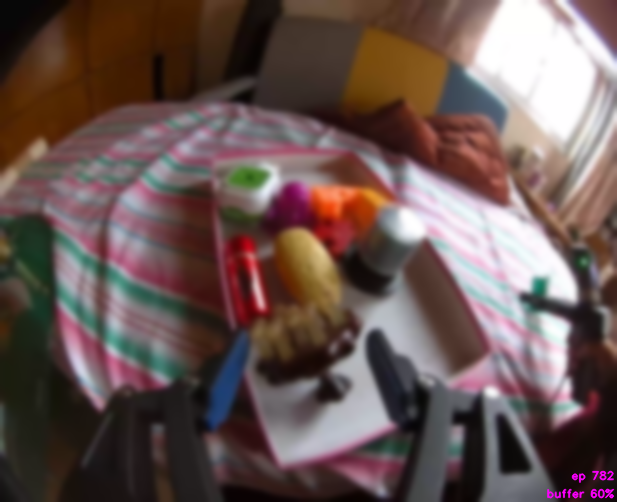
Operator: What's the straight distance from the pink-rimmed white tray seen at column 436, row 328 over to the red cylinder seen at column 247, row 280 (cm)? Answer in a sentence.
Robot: The red cylinder seen at column 247, row 280 lies at a distance from the pink-rimmed white tray seen at column 436, row 328 of about 17 centimetres.
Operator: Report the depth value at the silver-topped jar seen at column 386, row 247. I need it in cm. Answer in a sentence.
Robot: Along the camera's viewing axis, the silver-topped jar seen at column 386, row 247 is 17 centimetres out.
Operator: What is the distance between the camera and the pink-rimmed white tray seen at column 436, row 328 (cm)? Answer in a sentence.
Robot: The scene depth at the pink-rimmed white tray seen at column 436, row 328 is 19 centimetres.
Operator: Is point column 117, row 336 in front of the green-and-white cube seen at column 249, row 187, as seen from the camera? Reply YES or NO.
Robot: YES
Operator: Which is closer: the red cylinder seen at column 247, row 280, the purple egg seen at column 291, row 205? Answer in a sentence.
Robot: In the depth comparison of the red cylinder seen at column 247, row 280 and the purple egg seen at column 291, row 205, the closer one is the red cylinder.
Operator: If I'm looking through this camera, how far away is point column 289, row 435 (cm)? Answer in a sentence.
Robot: Along the camera's viewing axis, point column 289, row 435 is 12 centimetres out.
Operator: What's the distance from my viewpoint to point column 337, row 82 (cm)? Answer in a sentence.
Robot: The camera sees point column 337, row 82 at a depth of 72 centimetres.
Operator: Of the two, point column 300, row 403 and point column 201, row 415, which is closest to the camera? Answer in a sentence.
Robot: For point column 300, row 403 versus point column 201, row 415, closer to the camera is point column 201, row 415.
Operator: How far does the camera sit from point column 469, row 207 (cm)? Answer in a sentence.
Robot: In camera coordinates, point column 469, row 207 has a depth of 37 centimetres.
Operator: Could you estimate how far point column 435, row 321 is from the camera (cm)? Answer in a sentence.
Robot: Along the camera's viewing axis, point column 435, row 321 is 19 centimetres out.
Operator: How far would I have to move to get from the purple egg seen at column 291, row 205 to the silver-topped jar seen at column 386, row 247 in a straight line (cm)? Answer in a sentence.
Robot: As the crow flies, the purple egg seen at column 291, row 205 to the silver-topped jar seen at column 386, row 247 is 9 centimetres.
